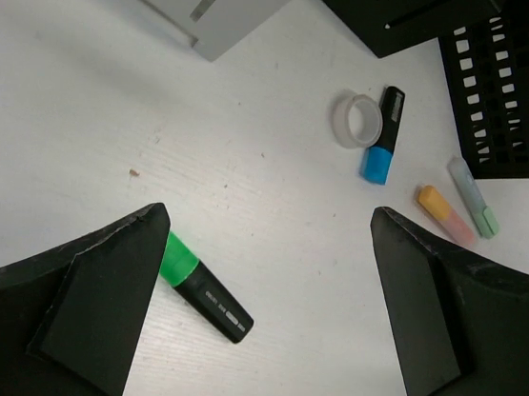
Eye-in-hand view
Prompt: Were the wrist camera rolled upside down about its lens axis, would the orange highlighter at column 432, row 200 show up to the right or left of the green highlighter at column 184, row 271?
Response: Left.

Prompt: If the image were rotated by 180 degrees, would the orange highlighter at column 432, row 200 lie to the left or right of the green highlighter at column 184, row 271?
Response: Left.

